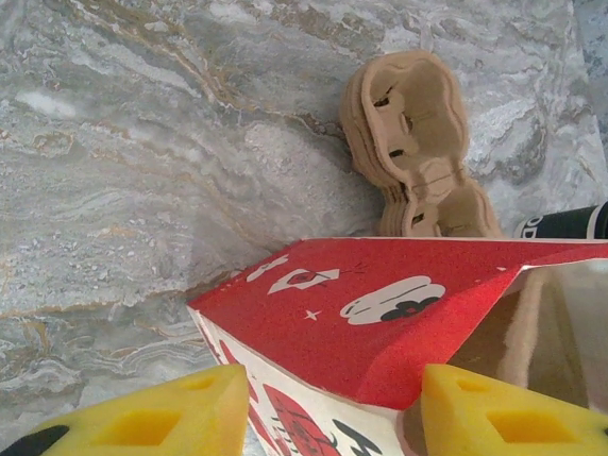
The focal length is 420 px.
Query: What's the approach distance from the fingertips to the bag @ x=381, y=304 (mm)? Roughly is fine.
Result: 46 mm
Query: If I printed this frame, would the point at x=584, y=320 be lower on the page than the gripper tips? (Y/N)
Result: N
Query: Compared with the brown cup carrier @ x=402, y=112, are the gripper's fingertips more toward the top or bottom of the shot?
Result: bottom
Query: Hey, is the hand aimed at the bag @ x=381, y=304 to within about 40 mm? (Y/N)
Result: Y
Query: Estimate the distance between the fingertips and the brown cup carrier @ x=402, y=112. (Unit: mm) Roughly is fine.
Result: 332 mm
